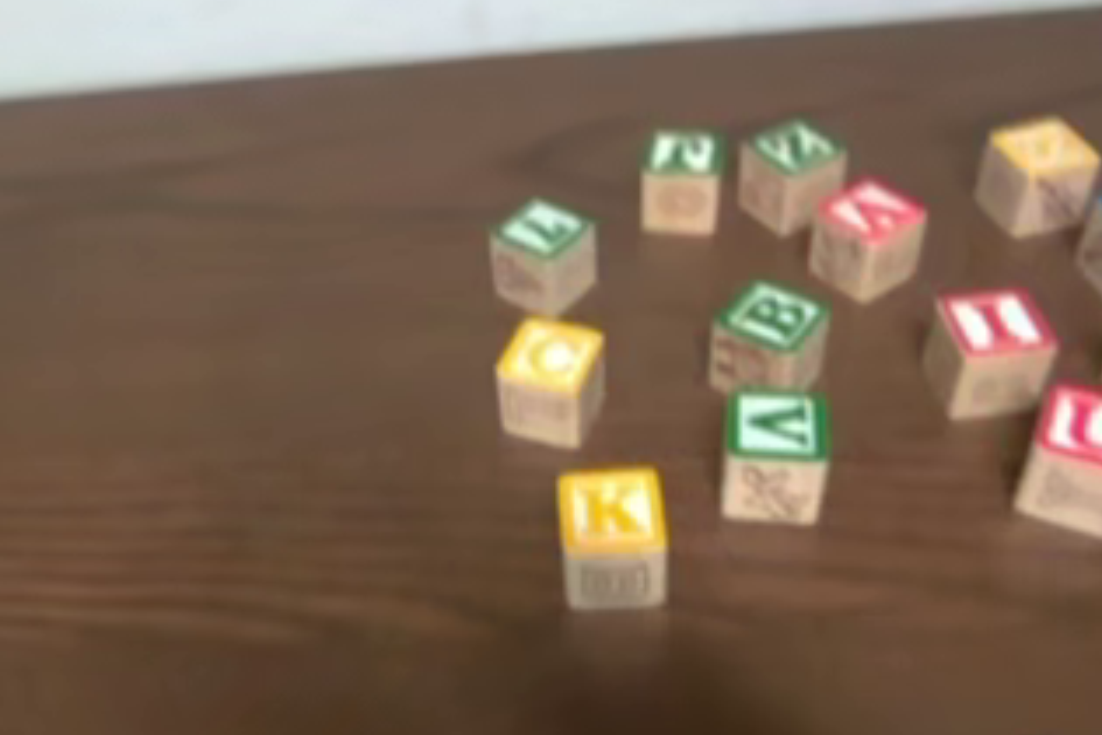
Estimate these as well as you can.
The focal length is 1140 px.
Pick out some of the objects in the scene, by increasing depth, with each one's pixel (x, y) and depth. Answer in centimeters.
1. wooden letter block: [613, 537], 33.3 cm
2. wooden letter block: [774, 442], 35.0 cm
3. wooden letter block: [991, 351], 36.4 cm
4. wooden letter block: [551, 379], 38.1 cm
5. wooden letter block: [767, 337], 38.2 cm
6. wooden letter block: [865, 239], 41.1 cm
7. wooden letter block: [1037, 176], 42.3 cm
8. wooden letter block: [544, 257], 42.6 cm
9. wooden letter block: [788, 169], 44.3 cm
10. wooden letter block: [683, 173], 45.1 cm

